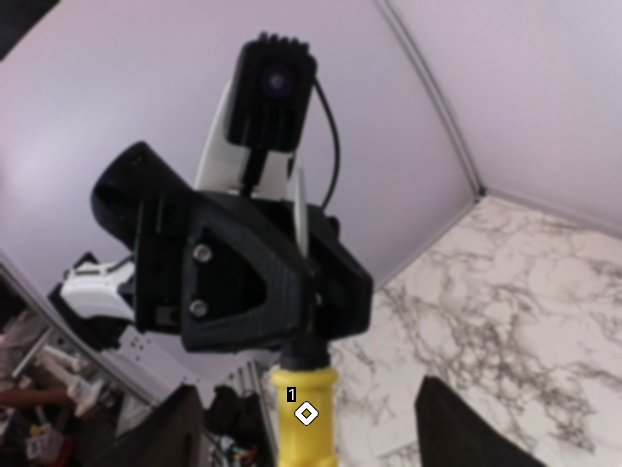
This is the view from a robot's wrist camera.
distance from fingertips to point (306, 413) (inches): 0.6
